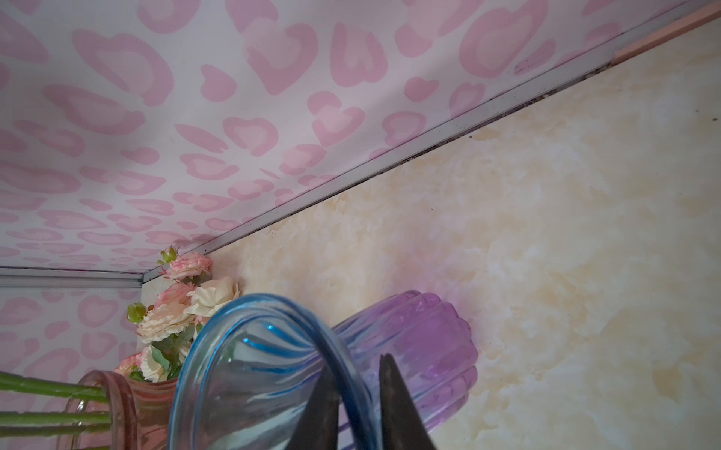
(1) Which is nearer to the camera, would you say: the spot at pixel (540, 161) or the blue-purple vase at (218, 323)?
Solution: the blue-purple vase at (218, 323)
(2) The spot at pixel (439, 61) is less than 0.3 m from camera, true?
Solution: yes
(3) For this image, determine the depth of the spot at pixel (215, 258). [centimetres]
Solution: 49.3 cm
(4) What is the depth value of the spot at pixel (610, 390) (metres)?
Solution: 0.195 m
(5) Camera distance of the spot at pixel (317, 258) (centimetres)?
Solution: 36.6 cm
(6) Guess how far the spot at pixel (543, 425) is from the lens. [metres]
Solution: 0.211 m
